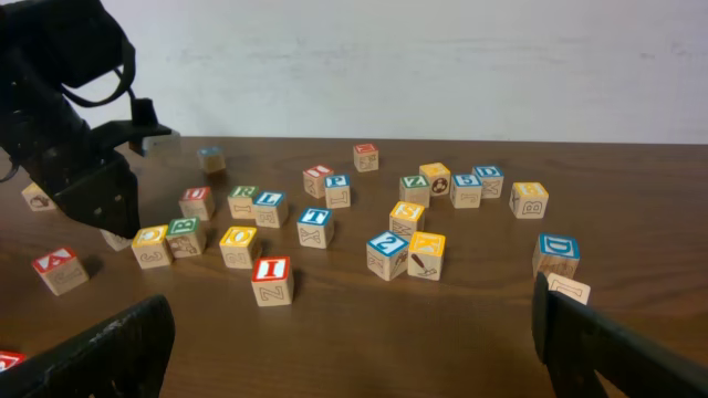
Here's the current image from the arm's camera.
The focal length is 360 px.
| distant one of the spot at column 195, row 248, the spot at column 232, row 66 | The spot at column 232, row 66. |
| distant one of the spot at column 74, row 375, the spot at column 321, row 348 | The spot at column 321, row 348. |
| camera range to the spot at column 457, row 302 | 309 millimetres. |
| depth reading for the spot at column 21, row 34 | 279 millimetres. |
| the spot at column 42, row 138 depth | 296 millimetres. |
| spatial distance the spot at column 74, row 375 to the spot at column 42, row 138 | 323 millimetres. |
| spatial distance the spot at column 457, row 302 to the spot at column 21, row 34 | 413 millimetres. |
